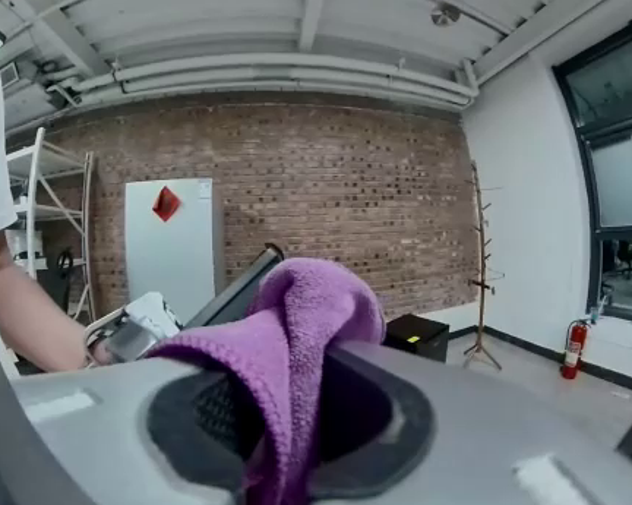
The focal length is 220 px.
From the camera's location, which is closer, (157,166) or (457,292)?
(157,166)

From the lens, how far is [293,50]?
4.762 feet

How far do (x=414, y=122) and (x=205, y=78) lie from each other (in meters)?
1.93

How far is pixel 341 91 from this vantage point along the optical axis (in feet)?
5.61

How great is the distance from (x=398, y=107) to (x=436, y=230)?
1.25 m

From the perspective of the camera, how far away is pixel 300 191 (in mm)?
1715

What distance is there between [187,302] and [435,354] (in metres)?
1.51

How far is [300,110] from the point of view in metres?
1.67

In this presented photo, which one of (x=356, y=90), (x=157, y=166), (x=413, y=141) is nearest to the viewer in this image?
(x=157, y=166)

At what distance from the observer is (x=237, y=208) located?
63.60 inches

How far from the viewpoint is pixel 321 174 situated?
174.3 cm

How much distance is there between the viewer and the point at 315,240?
5.795ft

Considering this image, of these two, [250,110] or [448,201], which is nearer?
[250,110]

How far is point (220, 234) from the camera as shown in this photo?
1.34 metres

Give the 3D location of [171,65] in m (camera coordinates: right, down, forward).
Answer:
(-1.001, -1.307, 1.055)

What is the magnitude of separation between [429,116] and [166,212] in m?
2.49

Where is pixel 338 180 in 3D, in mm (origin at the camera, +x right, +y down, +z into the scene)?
(194, -590, 1778)

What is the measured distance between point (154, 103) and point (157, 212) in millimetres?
1301

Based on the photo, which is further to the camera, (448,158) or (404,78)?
(448,158)

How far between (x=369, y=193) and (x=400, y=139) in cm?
64.7

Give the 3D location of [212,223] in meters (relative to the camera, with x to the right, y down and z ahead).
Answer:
(-0.548, -0.150, 1.099)

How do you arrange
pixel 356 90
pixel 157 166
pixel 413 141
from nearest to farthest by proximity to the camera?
pixel 157 166 < pixel 356 90 < pixel 413 141

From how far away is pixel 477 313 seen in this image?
212.6 centimetres
